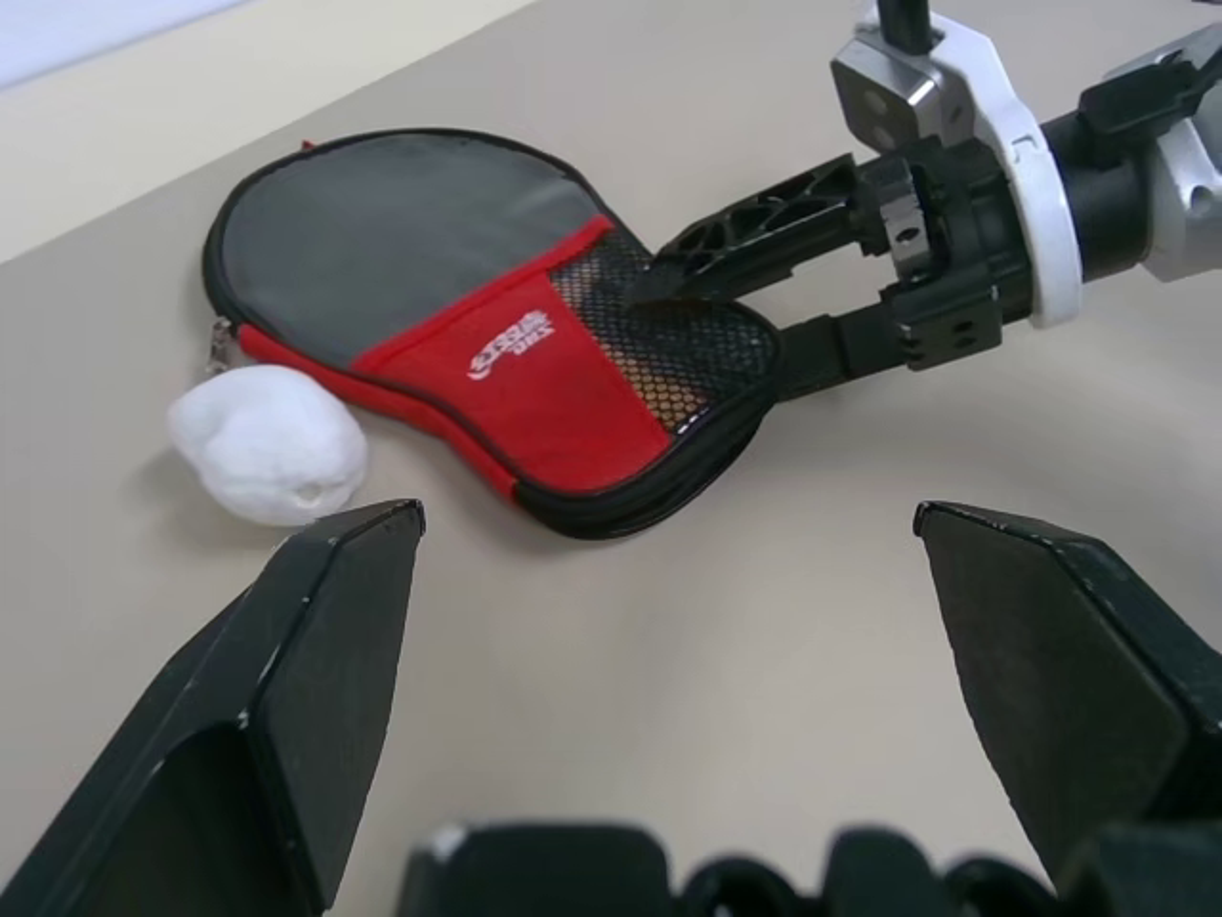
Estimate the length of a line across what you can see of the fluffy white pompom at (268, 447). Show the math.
True size ≈ 5.0 cm
Edge pixels: (209, 490), (336, 399)
Size in pixels = √((336 - 209)² + (490 - 399)²) = 156 px
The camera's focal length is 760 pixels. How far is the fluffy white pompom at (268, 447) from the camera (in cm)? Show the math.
Depth = focal length · true size / size in pixels = 760 · 5.0 / 156 = 24.4 cm
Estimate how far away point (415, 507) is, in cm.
10.3
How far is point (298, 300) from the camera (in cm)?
31.6
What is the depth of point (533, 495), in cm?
24.7
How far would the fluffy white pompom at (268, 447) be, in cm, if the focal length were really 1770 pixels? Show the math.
Depth = focal length · true size / size in pixels = 1770 · 5.0 / 156 = 56.7 cm
